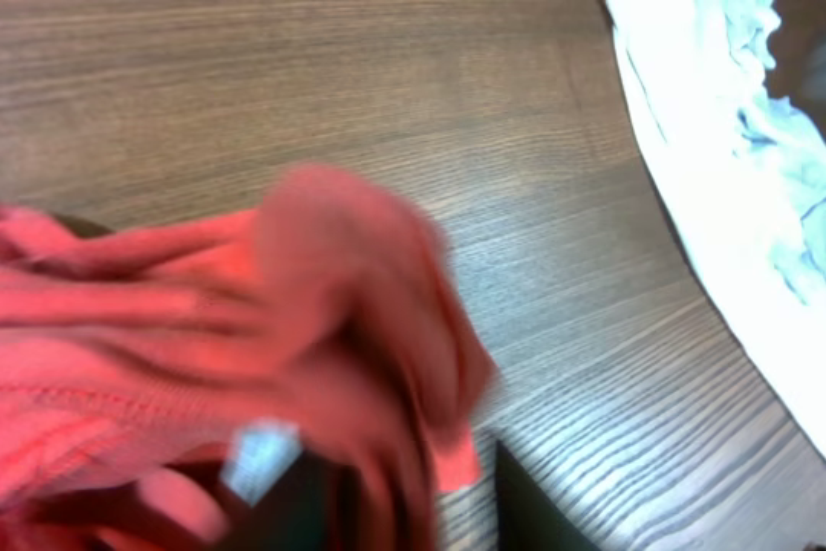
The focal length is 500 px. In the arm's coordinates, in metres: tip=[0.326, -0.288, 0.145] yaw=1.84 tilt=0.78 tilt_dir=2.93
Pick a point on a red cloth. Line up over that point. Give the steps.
Red cloth: pixel (115, 343)
Spot straight below the gripper: (285, 414)
Gap right in the image ≈ -0.064 m
Gap up in the image ≈ 0.027 m
Image right, in the arm's axes = (cos(yaw), sin(yaw)) = (cos(1.84), sin(1.84)) = (-0.266, 0.964)
Image up, in the arm's axes = (-sin(yaw), cos(yaw)) = (-0.964, -0.266)
Move = gap right * image right + gap up * image up = -0.064 * (-0.266, 0.964) + 0.027 * (-0.964, -0.266) = (-0.009, -0.069) m
Goal = tip + move = (0.326, -0.288) + (-0.009, -0.069) = (0.317, -0.357) m
Distance to move = sqrt((-0.009)^2 + (-0.069)^2) = 0.070 m
Already lined up (within 0.02 m)? 0.070 >= 0.02, so no
